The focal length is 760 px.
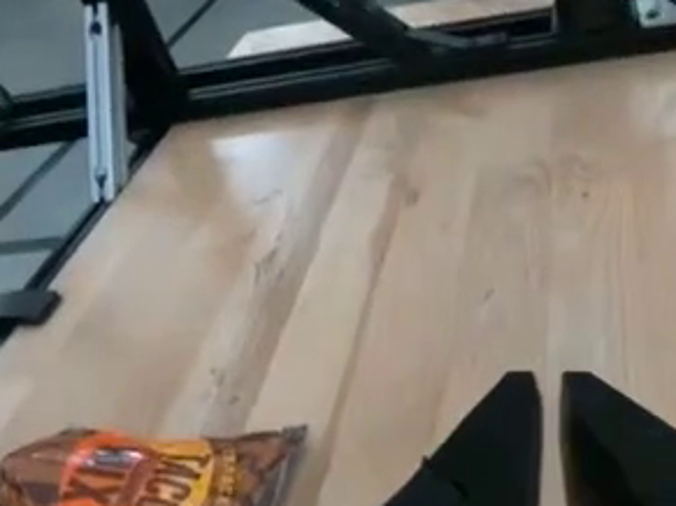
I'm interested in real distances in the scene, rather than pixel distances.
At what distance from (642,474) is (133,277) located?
0.459m

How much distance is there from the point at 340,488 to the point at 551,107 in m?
0.314

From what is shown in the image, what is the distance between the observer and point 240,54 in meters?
0.738

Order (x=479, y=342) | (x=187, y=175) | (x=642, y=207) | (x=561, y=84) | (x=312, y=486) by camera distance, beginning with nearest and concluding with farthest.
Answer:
(x=312, y=486) → (x=479, y=342) → (x=642, y=207) → (x=561, y=84) → (x=187, y=175)

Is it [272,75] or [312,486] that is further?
[272,75]

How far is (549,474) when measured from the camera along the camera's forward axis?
0.935 ft

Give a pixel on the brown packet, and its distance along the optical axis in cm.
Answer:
(145, 488), 32.2 cm

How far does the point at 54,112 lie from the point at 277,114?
0.742 feet

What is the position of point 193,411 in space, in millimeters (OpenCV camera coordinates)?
(-68, 78, 383)

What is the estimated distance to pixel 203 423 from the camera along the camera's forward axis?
1.228ft

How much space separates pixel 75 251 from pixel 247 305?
6.72 inches

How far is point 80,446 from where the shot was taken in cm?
35.0

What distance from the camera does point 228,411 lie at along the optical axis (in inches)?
14.74

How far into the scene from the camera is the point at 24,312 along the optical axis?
49.3 centimetres

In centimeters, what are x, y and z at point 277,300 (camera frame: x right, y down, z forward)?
(-3.1, 2.7, 43.3)

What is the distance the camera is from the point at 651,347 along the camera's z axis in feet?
1.038

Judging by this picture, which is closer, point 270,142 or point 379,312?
point 379,312

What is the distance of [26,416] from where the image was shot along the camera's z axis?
422mm
